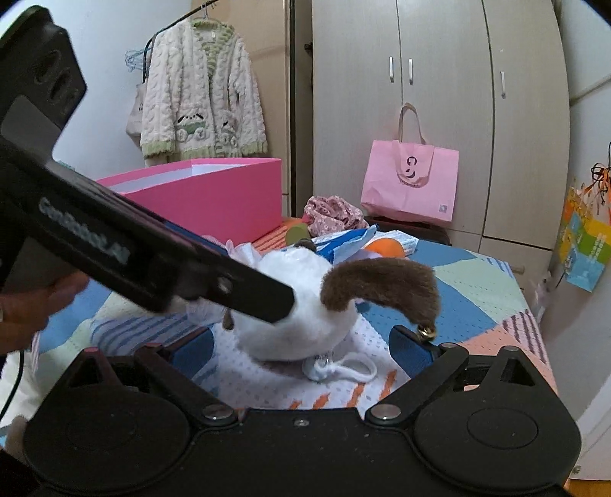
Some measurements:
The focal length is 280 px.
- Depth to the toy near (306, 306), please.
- Estimated at 14.3 cm.
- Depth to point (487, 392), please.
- Estimated at 5.6 cm.
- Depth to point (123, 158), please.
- Estimated at 126.3 cm.
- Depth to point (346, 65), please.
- Estimated at 88.3 cm.
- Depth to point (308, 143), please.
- Estimated at 127.8 cm.
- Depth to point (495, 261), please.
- Estimated at 35.5 cm.
